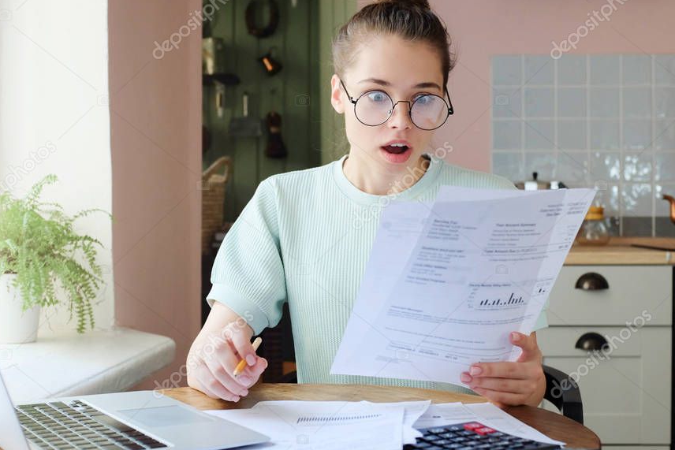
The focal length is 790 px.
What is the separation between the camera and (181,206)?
8.22 ft

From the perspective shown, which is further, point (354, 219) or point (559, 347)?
point (559, 347)

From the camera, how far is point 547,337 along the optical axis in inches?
99.0

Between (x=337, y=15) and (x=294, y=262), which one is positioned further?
(x=337, y=15)

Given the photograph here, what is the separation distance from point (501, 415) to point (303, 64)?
13.5ft

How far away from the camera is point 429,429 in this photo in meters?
0.83

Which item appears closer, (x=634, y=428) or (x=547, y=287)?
(x=547, y=287)

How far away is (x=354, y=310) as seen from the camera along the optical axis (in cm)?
93

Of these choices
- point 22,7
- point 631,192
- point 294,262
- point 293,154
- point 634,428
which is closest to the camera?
point 294,262

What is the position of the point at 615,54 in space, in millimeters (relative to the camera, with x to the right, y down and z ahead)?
(1094, -670, 3068)

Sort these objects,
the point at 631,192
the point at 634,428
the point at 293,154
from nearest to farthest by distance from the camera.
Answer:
the point at 634,428, the point at 631,192, the point at 293,154

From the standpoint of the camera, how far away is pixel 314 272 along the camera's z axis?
4.72 feet

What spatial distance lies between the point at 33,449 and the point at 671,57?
2.91m

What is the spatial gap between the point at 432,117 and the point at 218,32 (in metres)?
3.84

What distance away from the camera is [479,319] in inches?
37.2

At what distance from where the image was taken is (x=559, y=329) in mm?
2516

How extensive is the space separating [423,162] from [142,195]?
2.93 feet

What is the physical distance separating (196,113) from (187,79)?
0.11m

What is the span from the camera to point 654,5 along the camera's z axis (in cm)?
304

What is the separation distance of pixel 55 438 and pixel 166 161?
157 cm

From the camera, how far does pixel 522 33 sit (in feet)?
10.2

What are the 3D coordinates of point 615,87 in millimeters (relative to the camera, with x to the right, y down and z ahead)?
(1097, -542, 3077)

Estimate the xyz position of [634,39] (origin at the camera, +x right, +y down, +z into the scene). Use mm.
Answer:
(1167, -731, 3062)
